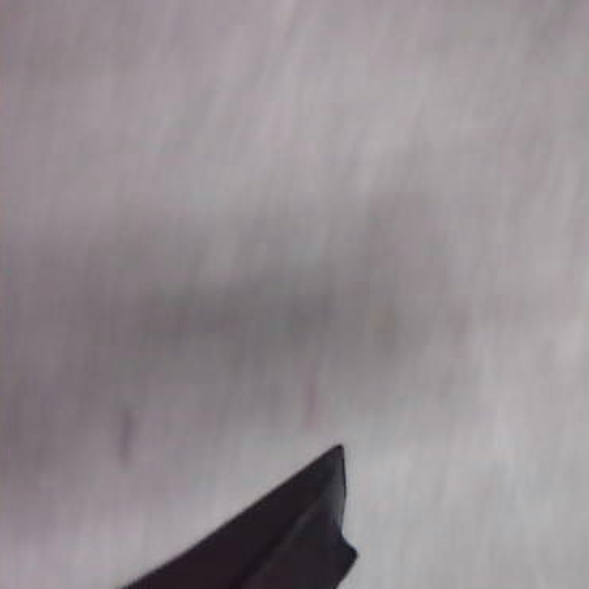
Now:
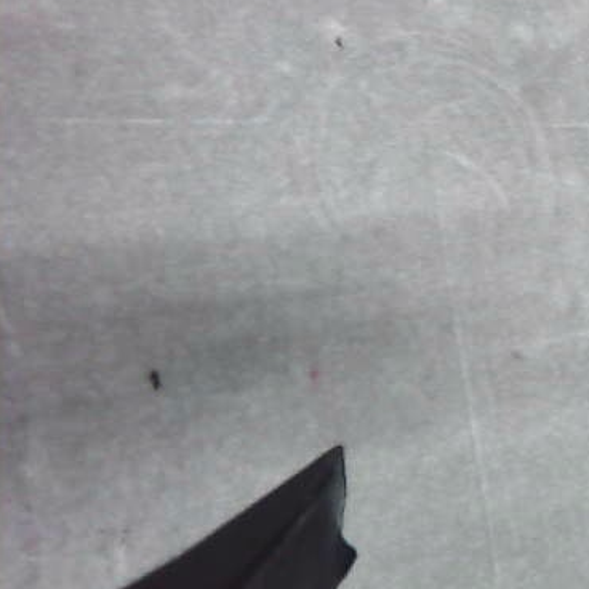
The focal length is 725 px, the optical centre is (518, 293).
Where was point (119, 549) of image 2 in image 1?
out of view
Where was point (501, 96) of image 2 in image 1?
[516, 42]
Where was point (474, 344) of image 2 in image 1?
[499, 338]
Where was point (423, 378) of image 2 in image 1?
[443, 381]
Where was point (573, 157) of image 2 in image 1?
out of view
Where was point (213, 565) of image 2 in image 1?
on the gripper
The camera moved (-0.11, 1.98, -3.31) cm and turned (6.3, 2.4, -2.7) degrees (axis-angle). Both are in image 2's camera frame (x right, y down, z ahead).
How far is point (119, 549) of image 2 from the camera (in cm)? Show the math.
Same point in image 1: out of view, so can't triangulate
Depth by eye ≈ 19.8 cm
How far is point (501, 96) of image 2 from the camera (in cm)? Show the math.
Same point in image 1: (516, 42)
Lens distortion: small
Corrected for the turn = (516, 42) rotated by (-6.3, -2.4, 2.7) degrees = (496, 128)
Parallax in y = 128 - 96 = 32 px
Pixels from centre = 128 - 293 = -165 px
Depth = (focal length * move down - pixels from centre * move ahead) / parallax = (725 * 1.98 - (-165) * (-3.31)) / 32 = (1435.5 - 546.15) / 32 = 889.35 / 32 = 27.8 cm
